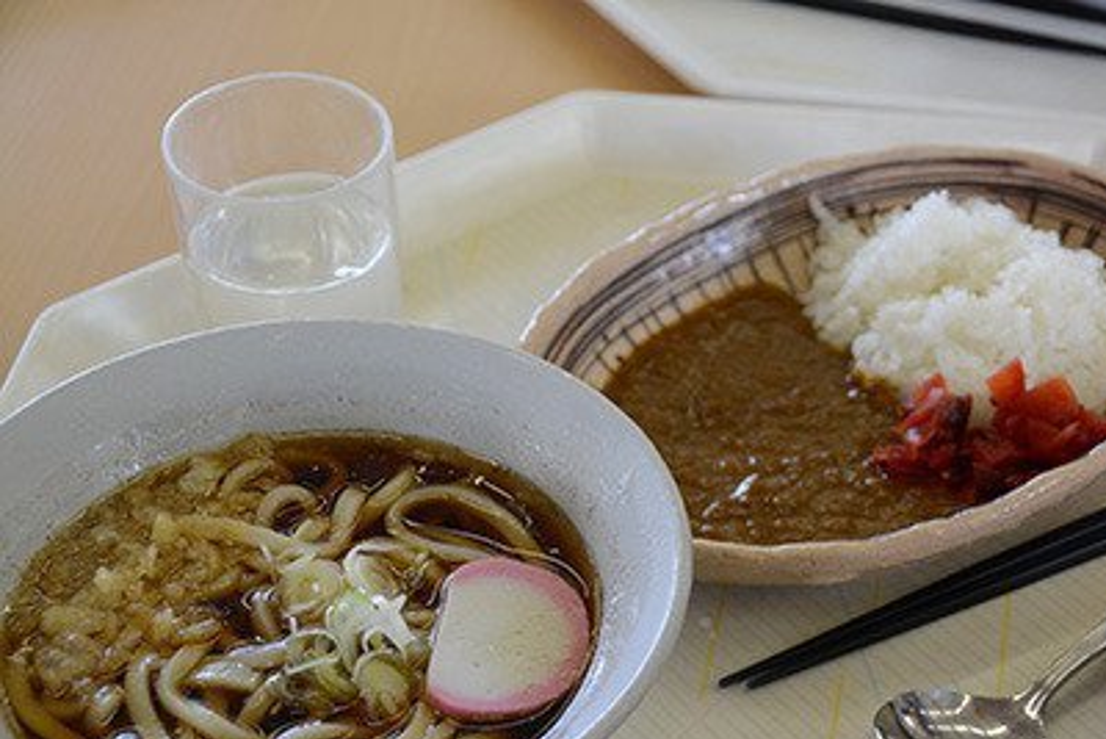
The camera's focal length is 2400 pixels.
Looking at the picture, what's the actual width of the clear glass of water at pixel (286, 200) in centimetres?
Answer:
8.0 cm.
Any idea how far the metal spoon at pixel (1018, 715) is from the white rice at pixel (982, 303) in centimetres?
Answer:
18.9 cm.
How far is the white rice at pixel (982, 303) from where the picture was taken in centimetres?
Answer:
85.3 cm.
camera to the clear glass of water at pixel (286, 200) distance pls
Use centimetres.
Answer:
80.2 cm.
